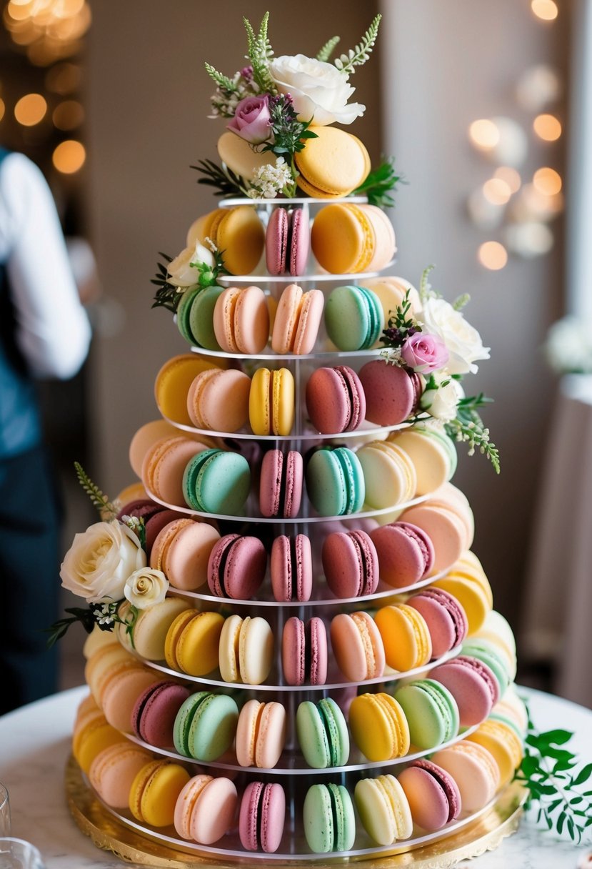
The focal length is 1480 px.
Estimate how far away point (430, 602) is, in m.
0.95
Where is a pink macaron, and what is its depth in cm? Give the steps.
Pixel: (350, 563)
Endpoints: (343, 531), (358, 596)
Apparent span = √((358 − 343)² + (596 − 531)²) = 67 px
Actual span ≈ 4.2 cm
Depth = focal length × actual span ÷ apparent span = 1480 × 4.2 ÷ 67 = 92.8 cm
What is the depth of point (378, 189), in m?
1.03
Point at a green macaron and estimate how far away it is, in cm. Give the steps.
Pixel: (428, 712)
Endpoints: (414, 680), (442, 742)
Apparent span = √((442 − 414)² + (742 − 680)²) = 68 px
Actual span ≈ 4.3 cm
Depth = focal length × actual span ÷ apparent span = 1480 × 4.3 ÷ 68 = 93.6 cm
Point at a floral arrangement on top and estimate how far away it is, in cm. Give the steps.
Pixel: (288, 113)
Endpoints: (208, 184), (380, 17)
Apparent span = √((380 − 208)² + (184 − 17)²) = 240 px
Actual span ≈ 15.3 cm
Depth = focal length × actual span ÷ apparent span = 1480 × 15.3 ÷ 240 = 94.3 cm
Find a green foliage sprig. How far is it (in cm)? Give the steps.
Pixel: (261, 55)
Endpoints: (248, 18), (267, 93)
Apparent span = √((267 − 248)² + (93 − 18)²) = 77 px
Actual span ≈ 5.0 cm
Depth = focal length × actual span ÷ apparent span = 1480 × 5.0 ÷ 77 = 96.1 cm
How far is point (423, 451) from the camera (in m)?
0.97
